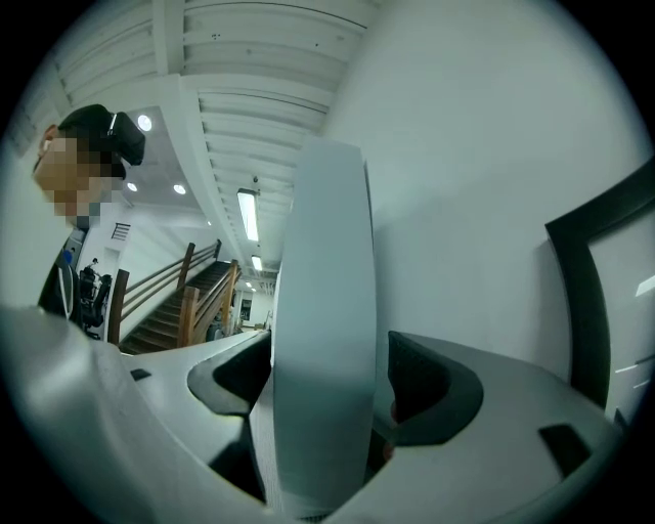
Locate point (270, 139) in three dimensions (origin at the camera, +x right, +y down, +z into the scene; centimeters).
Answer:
(-54.8, -115.3, 121.6)

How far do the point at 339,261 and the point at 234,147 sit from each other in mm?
1884

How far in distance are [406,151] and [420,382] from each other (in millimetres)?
218

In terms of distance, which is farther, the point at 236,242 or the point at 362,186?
the point at 236,242

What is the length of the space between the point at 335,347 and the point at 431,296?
0.268 ft

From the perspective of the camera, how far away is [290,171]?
5.203 ft

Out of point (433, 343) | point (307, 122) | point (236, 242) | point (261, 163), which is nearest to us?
point (433, 343)

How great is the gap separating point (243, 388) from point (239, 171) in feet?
6.840

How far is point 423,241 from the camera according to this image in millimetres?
122

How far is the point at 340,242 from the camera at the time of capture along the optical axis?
10.9 cm

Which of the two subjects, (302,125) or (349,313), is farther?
(302,125)

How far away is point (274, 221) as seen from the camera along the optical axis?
2.503 metres

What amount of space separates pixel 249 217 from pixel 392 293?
2.046 metres

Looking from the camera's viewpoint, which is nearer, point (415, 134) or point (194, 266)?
point (415, 134)

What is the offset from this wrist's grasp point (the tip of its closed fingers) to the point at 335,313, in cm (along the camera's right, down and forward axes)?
(1.2, -1.8, -0.9)

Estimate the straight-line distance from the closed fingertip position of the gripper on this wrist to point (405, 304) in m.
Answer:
0.080

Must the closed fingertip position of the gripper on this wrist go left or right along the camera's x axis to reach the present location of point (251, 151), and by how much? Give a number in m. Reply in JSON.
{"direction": "left", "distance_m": 0.787}

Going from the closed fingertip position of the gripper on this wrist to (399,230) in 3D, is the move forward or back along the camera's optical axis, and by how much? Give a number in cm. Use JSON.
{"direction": "forward", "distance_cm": 4.5}

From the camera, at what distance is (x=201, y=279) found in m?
3.472

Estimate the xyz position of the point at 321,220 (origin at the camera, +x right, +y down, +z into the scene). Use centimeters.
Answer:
(-0.4, -2.9, 11.1)

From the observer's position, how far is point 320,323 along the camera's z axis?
95mm

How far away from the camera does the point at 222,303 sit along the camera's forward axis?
3306mm

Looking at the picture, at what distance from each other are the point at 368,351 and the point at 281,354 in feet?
0.187

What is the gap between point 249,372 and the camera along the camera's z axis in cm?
7.6

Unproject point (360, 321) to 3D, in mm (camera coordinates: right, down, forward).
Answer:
(22, 42, 98)

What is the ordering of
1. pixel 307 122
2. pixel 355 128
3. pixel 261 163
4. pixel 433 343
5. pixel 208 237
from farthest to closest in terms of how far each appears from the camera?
1. pixel 208 237
2. pixel 261 163
3. pixel 307 122
4. pixel 355 128
5. pixel 433 343

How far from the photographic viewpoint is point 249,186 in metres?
1.767
